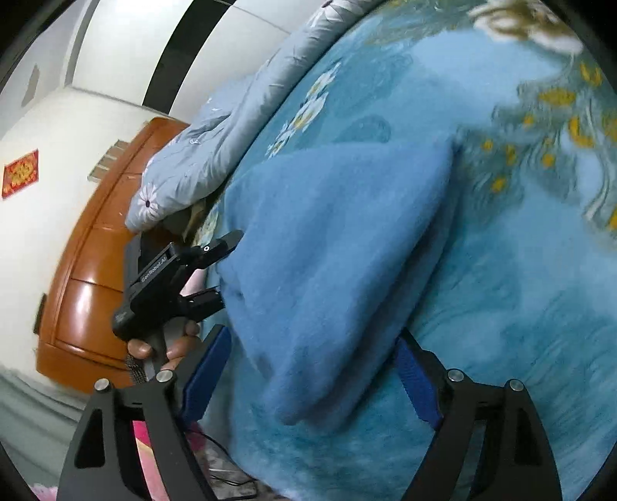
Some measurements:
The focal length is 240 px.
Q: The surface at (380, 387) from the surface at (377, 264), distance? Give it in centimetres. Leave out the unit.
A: 7
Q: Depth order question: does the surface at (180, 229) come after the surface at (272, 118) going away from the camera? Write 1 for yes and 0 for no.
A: 1
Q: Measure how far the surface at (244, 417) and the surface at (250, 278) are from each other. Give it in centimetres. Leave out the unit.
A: 17
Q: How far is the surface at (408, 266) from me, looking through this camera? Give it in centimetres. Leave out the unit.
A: 10
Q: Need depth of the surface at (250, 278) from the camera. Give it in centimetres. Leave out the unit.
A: 15
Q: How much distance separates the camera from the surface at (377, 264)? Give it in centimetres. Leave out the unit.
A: 9
